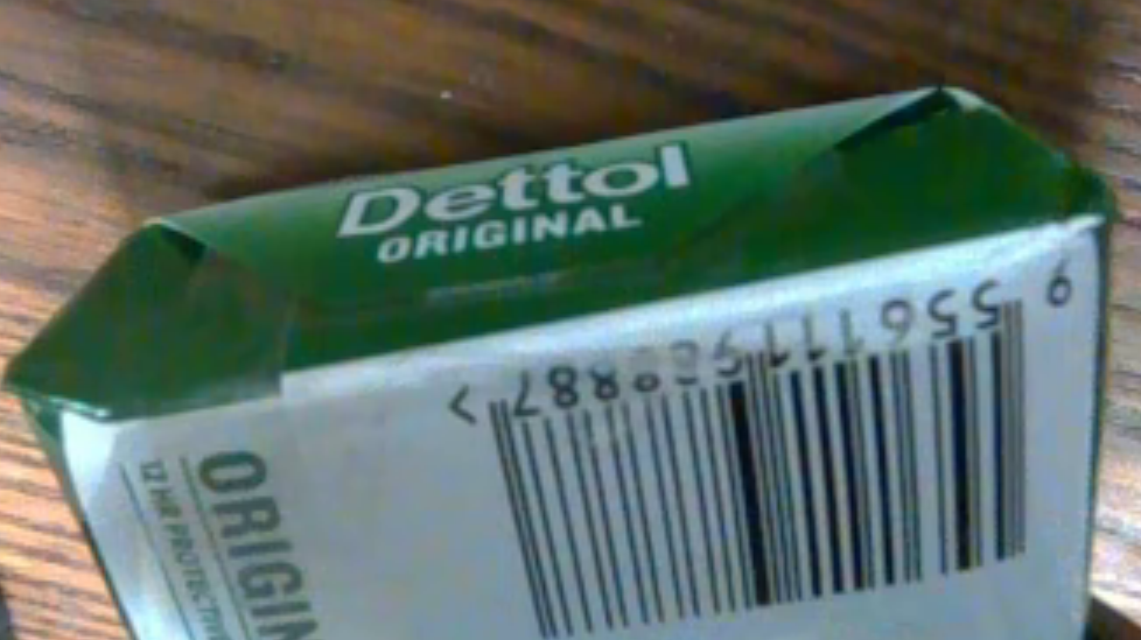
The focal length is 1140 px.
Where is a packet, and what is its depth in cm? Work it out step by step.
Location: (572, 442)
Edges: (64, 480), (1090, 480)
Apparent size = 1090 - 64 = 1026 px
Physical size ≈ 5.1 cm
Distance from the camera = focal length × physical size / apparent size = 1140 × 5.1 / 1026 = 5.7 cm
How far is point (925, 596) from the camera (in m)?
0.058
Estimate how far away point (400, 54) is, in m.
0.075
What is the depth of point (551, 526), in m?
0.056
